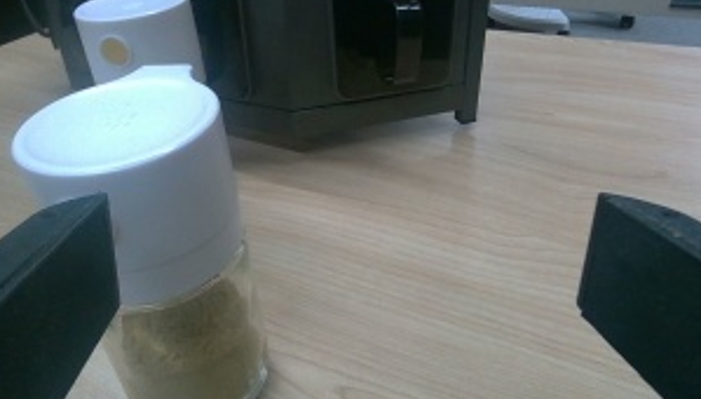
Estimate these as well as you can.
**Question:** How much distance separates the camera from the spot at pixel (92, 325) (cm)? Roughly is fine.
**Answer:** 8 cm

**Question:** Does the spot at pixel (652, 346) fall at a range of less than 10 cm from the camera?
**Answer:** yes

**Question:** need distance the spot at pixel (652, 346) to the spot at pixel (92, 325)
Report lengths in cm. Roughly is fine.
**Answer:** 9 cm

